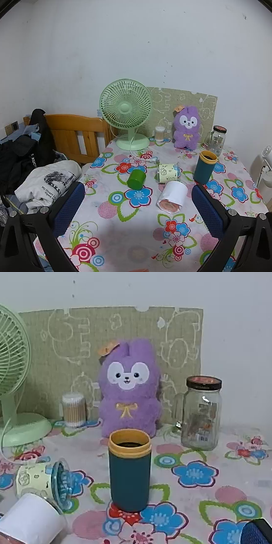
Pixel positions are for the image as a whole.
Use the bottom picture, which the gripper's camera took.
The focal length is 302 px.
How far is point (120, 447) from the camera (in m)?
0.393
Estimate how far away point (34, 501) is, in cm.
35.2
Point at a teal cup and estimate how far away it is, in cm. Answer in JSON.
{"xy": [130, 476], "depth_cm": 40.8}
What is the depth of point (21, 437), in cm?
66.3
